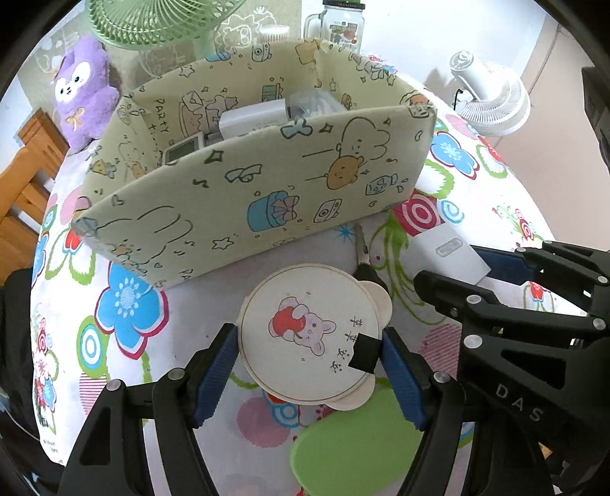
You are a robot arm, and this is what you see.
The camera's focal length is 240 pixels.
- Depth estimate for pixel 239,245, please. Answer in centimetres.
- Approximately 13.9 centimetres.
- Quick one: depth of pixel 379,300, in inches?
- Maybe 4.7 inches.
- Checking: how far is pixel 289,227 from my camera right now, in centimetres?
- Approximately 14.3 centimetres.
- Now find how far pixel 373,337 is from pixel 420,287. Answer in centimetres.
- Roughly 4.3 centimetres in a straight line.
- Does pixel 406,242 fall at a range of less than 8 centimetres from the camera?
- No.
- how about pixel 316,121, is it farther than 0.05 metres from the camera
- Yes.
